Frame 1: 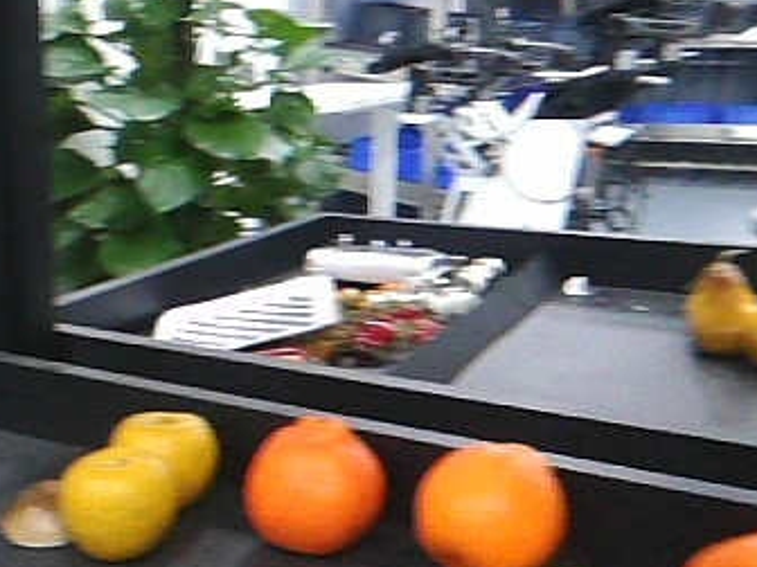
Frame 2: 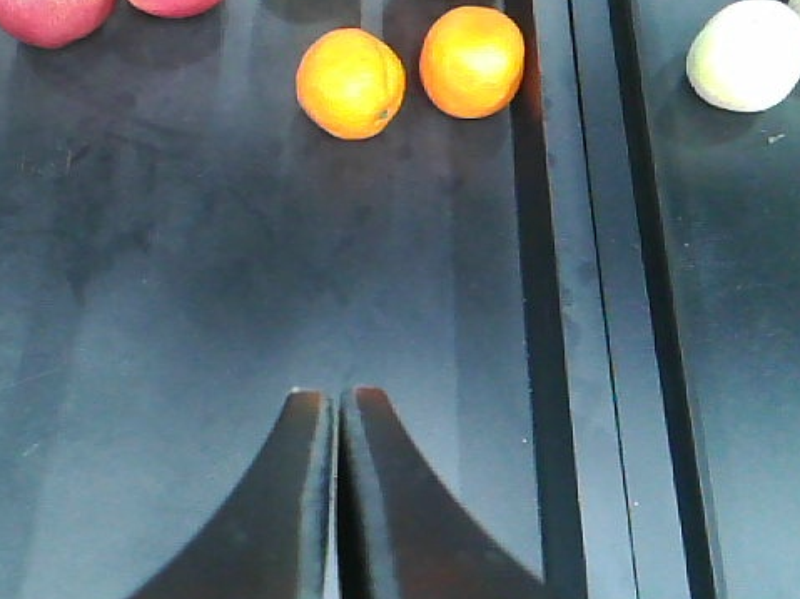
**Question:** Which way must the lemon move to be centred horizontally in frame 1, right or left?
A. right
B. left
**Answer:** A.

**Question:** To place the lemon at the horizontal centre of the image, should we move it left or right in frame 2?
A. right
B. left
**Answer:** B.

